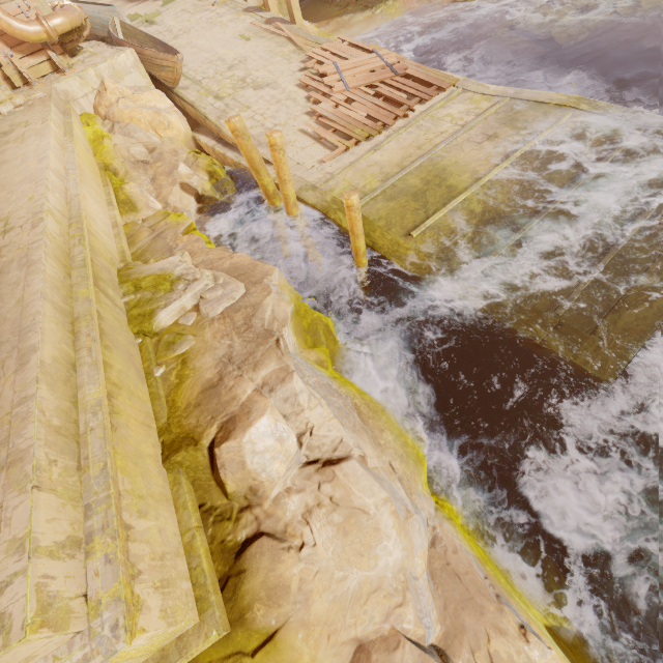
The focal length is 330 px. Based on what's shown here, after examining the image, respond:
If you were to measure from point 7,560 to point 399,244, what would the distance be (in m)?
6.79

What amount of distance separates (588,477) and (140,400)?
20.0ft

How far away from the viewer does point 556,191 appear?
701cm

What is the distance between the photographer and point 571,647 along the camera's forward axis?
3.15 m

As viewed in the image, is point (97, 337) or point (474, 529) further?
point (474, 529)

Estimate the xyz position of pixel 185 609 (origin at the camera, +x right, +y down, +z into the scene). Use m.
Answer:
(-1.15, 2.20, 2.62)

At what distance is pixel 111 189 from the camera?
8.20m

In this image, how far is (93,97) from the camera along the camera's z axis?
10.9m

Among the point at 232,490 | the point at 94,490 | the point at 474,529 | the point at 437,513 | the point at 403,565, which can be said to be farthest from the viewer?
the point at 474,529

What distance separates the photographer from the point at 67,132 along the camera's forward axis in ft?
27.2

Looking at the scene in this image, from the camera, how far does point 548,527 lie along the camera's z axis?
450 centimetres

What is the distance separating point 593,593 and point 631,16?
1795 cm

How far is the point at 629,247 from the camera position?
5.92 meters

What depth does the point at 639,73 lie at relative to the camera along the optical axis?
410 inches

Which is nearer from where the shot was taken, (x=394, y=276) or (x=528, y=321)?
(x=528, y=321)

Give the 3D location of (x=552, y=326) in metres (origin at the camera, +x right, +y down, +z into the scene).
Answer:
(3.52, -0.07, 5.27)

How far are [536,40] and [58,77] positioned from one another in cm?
1700

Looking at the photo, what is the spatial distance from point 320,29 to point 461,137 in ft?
43.7

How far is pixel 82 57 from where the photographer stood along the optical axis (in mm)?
11523

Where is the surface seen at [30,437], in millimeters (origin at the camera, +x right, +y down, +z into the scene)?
(-2193, 774, 2416)

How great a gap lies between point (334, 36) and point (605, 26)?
1111cm

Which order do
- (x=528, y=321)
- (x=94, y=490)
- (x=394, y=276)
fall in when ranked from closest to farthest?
(x=94, y=490) < (x=528, y=321) < (x=394, y=276)

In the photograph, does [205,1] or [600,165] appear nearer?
[600,165]
